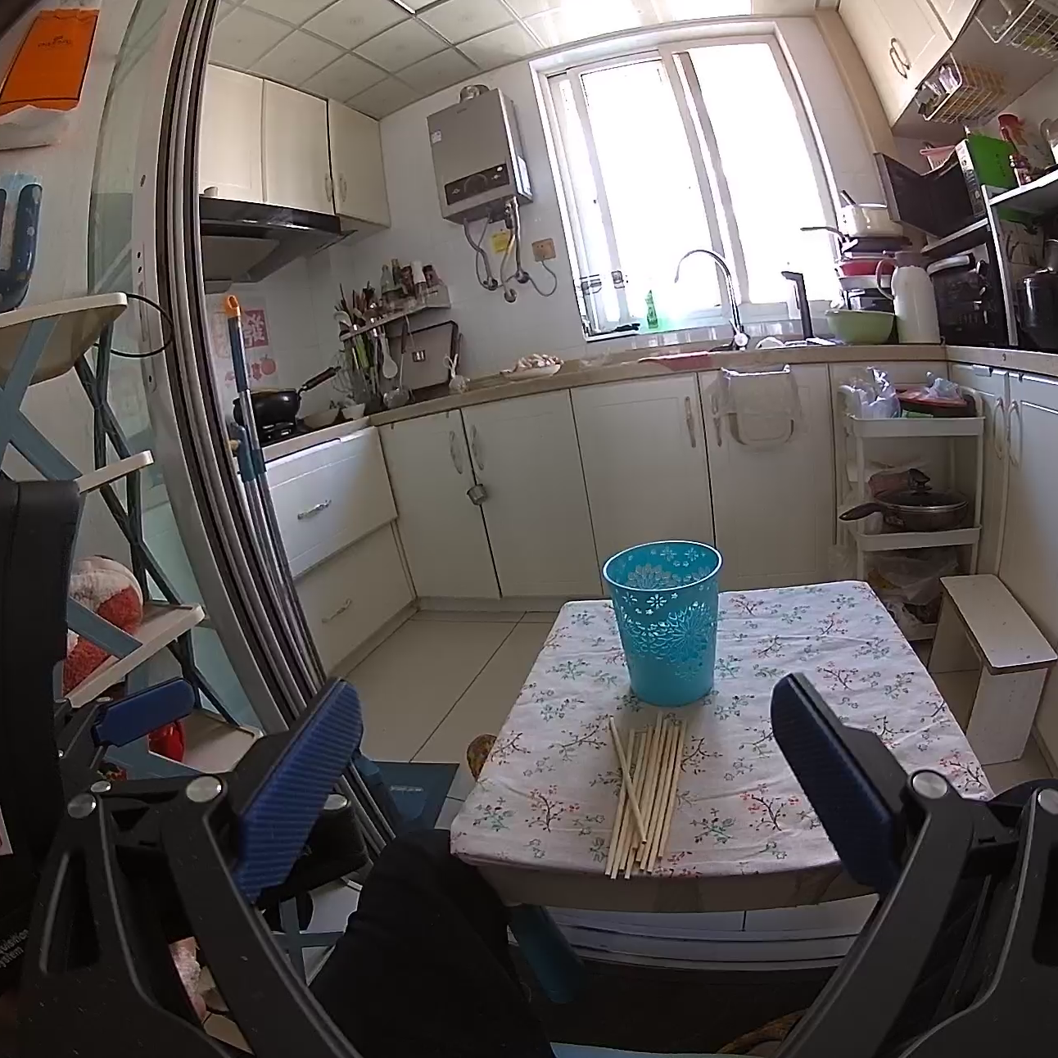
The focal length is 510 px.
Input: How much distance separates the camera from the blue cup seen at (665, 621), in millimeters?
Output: 501 millimeters
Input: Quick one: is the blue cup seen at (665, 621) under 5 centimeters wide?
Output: No
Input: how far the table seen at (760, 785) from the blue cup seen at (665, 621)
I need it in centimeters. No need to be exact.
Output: 19 centimeters
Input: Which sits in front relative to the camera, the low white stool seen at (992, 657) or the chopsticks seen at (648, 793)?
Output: The chopsticks
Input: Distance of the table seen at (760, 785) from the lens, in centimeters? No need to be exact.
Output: 40 centimeters
